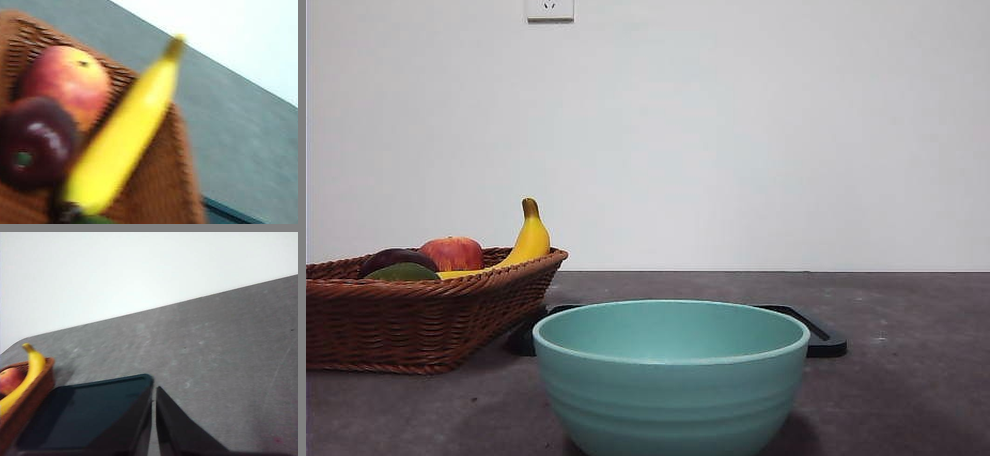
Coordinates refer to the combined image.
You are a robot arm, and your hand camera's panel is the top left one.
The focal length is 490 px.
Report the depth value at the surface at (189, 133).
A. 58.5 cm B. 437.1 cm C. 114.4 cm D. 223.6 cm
A.
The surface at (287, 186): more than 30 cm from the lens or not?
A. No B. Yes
B.
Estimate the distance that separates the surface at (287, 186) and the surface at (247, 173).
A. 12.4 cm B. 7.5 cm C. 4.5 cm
B.
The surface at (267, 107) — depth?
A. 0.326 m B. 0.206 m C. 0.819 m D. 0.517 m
C.
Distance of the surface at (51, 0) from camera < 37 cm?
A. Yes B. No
B.
